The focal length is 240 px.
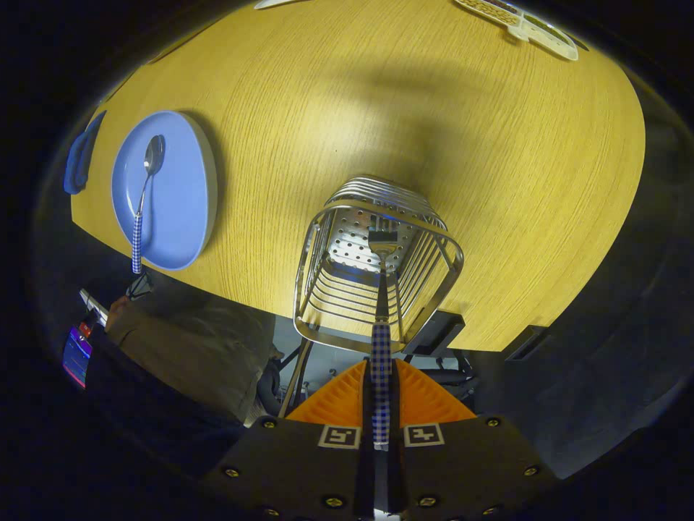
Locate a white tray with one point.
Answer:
(528, 24)

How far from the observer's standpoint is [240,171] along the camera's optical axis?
201mm

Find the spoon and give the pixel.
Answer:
(144, 196)

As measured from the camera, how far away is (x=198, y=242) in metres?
0.236

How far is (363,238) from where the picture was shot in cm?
21.7

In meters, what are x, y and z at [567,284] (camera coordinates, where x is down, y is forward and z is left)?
(0.033, 0.216, -0.294)

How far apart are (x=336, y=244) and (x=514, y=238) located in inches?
7.23

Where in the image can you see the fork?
[382, 311]

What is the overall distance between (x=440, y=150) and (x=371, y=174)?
6.4 centimetres

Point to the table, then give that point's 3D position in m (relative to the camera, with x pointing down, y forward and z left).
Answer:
(421, 108), at (-0.144, 0.150, -0.054)

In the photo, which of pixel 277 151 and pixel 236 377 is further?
pixel 236 377

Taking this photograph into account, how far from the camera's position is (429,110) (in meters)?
0.149

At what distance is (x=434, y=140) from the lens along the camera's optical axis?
16.5 cm

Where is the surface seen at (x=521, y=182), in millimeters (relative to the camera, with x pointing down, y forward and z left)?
(-88, 167, -160)

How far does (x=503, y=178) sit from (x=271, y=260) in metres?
0.255

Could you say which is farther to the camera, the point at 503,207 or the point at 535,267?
the point at 535,267

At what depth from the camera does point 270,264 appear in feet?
0.847

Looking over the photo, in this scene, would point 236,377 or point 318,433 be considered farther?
point 236,377

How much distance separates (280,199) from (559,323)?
44.5cm

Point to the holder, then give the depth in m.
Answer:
[371, 268], 0.235 m

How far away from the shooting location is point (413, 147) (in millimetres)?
172

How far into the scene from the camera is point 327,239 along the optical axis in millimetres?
215

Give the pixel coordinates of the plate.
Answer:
[179, 196]
